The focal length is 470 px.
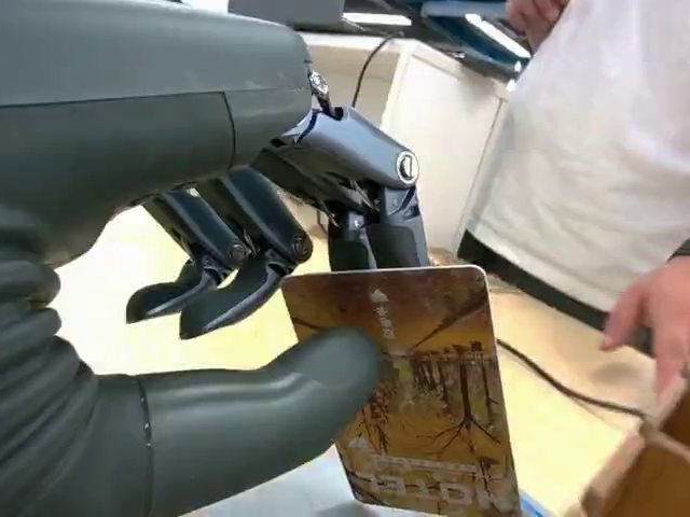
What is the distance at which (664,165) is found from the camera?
1.732ft

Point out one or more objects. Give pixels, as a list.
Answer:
- brown card [423, 399]

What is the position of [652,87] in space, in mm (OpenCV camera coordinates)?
(359, -199, 523)

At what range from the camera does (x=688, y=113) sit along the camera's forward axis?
508 mm

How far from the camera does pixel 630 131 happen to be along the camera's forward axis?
0.542 meters

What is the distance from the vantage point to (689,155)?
0.519 meters

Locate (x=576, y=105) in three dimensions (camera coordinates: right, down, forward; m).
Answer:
(0.297, -0.197, 0.583)

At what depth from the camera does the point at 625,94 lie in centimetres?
54.0

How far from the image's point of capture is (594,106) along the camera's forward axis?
566mm

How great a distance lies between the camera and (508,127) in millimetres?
674

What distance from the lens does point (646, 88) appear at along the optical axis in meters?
0.527
